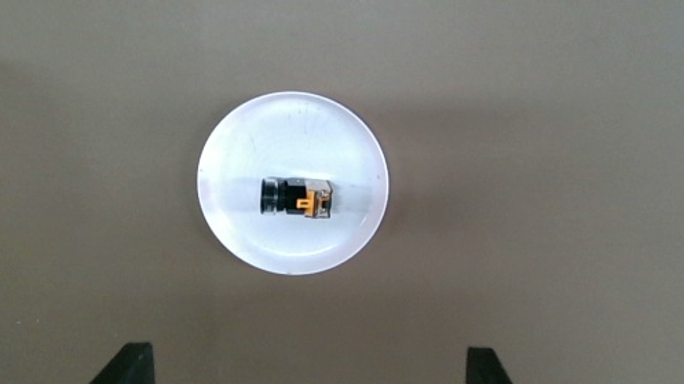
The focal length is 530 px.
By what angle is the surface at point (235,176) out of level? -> About 4°
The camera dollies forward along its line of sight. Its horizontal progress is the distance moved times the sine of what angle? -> About 17°
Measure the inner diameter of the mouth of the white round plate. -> About 7 inches
